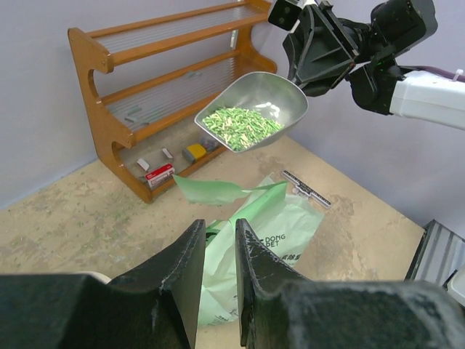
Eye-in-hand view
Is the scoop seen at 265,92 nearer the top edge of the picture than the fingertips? yes
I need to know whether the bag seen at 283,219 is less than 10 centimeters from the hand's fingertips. no
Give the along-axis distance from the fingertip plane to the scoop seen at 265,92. 8.3 inches
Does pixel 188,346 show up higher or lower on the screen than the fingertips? lower
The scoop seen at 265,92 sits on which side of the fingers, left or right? right
